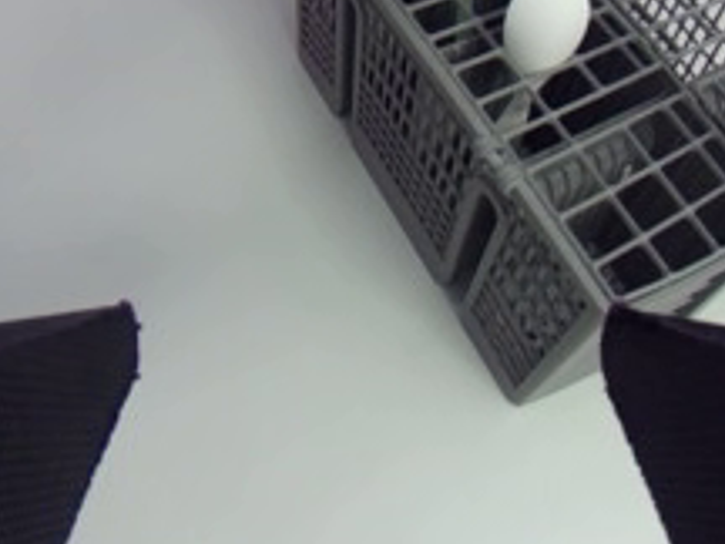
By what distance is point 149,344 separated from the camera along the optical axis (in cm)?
31.6

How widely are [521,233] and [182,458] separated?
0.531 feet

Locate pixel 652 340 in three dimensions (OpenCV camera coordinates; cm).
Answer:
(4.0, 1.1, 10.2)

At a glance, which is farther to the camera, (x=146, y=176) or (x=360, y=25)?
(x=146, y=176)

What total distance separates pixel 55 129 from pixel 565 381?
26.8 cm

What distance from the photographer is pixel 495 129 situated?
0.737ft

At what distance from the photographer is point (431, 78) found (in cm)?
23.5

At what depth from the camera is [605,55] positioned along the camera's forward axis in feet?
0.790

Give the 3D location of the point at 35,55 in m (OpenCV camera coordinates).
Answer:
(-0.179, -0.112, 0.376)

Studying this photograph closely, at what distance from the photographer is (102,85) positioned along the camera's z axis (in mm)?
370

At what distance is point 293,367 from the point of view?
0.316 meters

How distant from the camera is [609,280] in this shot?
8.52 inches

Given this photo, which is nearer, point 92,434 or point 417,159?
point 92,434

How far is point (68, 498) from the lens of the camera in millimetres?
96

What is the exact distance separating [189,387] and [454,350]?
4.39 inches

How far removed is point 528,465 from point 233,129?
0.678 ft

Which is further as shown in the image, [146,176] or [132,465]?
[146,176]
